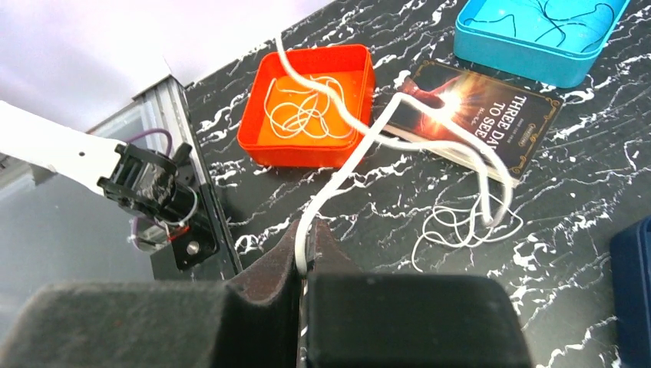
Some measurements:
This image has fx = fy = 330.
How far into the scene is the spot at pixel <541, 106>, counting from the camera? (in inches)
17.3 in.
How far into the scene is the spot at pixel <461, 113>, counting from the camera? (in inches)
18.3 in.
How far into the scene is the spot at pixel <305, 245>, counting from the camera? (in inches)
4.4 in.
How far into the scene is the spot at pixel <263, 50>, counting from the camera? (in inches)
25.8 in.
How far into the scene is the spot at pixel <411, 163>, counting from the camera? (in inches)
18.4 in.
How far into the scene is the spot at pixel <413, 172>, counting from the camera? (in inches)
18.1 in.
